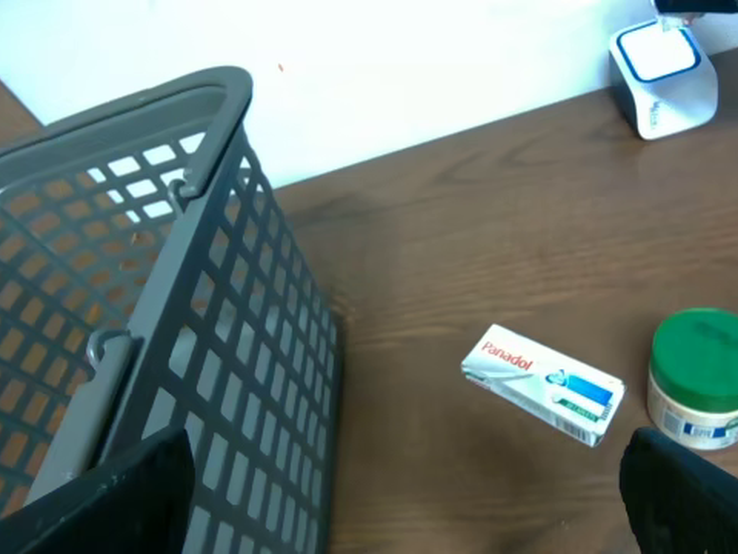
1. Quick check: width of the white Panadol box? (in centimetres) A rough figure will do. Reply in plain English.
5 centimetres, roughly.
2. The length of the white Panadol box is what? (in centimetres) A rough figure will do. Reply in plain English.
Around 12 centimetres long.
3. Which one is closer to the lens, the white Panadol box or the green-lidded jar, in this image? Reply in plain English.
Looks like the green-lidded jar.
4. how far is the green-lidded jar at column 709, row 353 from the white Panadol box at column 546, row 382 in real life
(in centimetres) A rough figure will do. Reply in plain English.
Approximately 12 centimetres.
